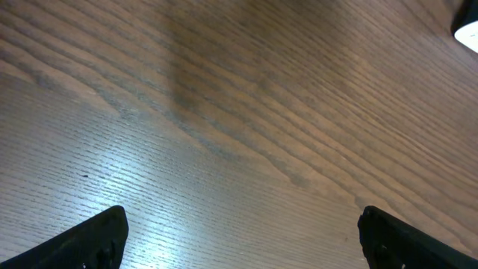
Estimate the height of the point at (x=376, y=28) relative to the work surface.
0.0 centimeters

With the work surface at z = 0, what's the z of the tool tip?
12.0 centimeters

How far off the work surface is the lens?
20.4 centimeters

